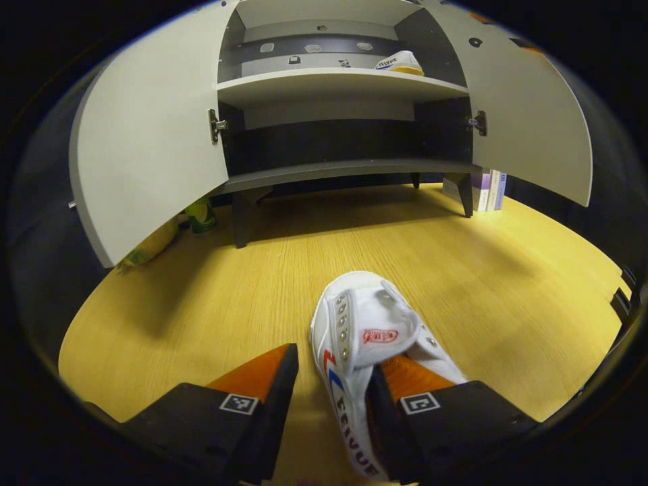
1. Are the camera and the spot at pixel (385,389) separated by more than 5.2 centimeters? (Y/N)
Y
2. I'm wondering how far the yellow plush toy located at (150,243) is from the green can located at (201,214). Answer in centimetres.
Around 13.9 centimeters
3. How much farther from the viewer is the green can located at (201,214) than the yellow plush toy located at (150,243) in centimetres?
Around 9.3 centimeters
